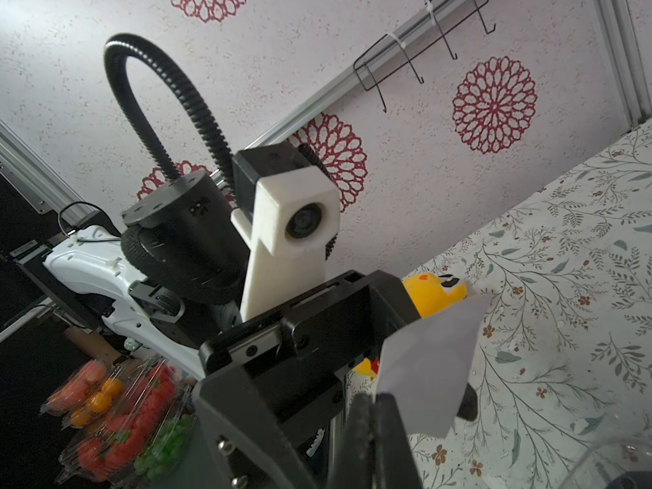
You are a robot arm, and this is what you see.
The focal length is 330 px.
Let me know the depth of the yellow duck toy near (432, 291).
0.473 meters, roughly.
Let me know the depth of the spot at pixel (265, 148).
0.141 meters, roughly.
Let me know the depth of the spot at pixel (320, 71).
0.597 meters, roughly.
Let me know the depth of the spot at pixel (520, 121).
0.606 meters, roughly.
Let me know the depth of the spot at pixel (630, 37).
0.501 meters, roughly.
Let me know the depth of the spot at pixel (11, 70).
0.643 meters, roughly.
